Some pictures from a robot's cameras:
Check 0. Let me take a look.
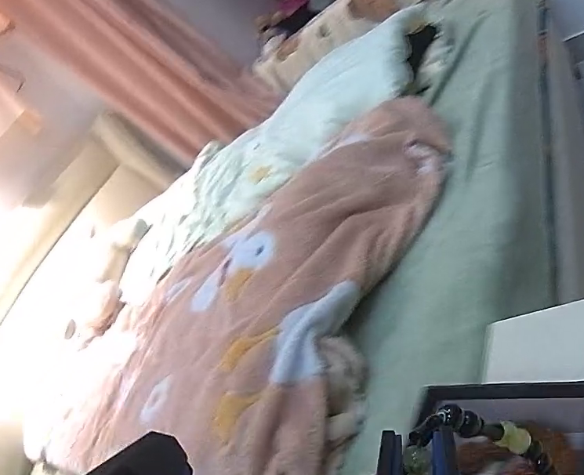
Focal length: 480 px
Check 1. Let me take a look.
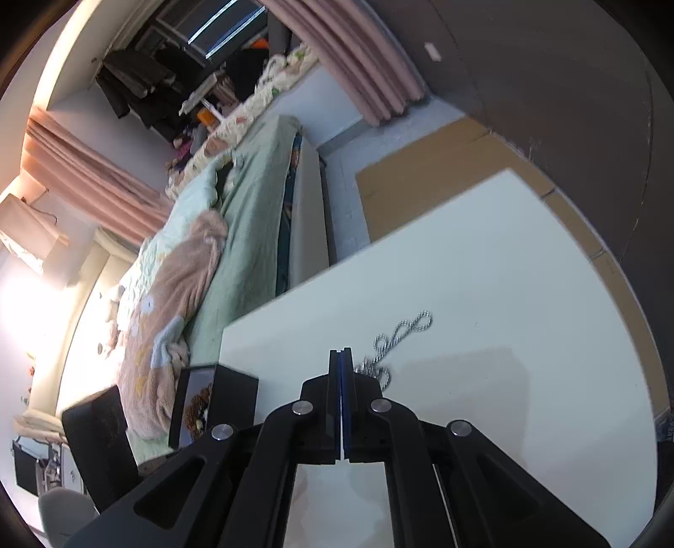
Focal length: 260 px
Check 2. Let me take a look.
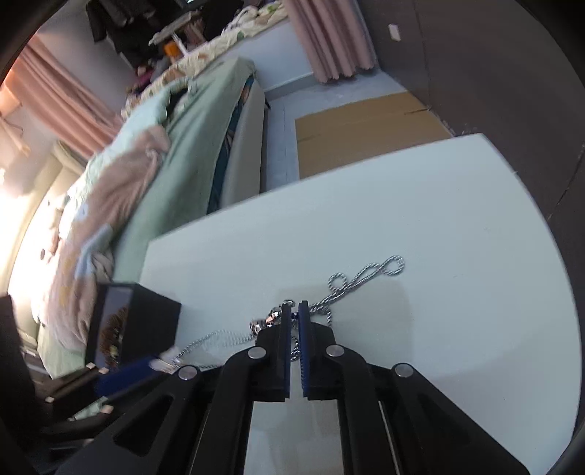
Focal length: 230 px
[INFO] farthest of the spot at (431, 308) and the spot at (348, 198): spot at (348, 198)
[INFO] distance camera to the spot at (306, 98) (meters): 1.24
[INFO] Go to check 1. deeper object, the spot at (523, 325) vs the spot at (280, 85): spot at (280, 85)
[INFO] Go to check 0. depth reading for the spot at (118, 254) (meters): 1.59
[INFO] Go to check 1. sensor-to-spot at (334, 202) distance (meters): 1.26
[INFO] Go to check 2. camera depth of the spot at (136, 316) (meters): 0.16
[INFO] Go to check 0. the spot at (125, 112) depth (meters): 2.38
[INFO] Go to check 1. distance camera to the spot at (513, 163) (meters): 0.70
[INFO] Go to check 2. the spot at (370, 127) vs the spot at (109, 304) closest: spot at (109, 304)
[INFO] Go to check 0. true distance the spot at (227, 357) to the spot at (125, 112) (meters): 2.23
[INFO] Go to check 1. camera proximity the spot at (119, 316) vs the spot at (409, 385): spot at (409, 385)
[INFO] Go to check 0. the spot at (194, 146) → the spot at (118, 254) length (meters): 0.96
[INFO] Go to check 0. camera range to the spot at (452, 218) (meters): 0.50
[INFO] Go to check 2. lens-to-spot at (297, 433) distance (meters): 0.12
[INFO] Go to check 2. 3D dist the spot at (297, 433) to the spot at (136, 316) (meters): 0.16
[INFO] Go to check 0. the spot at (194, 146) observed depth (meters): 2.40
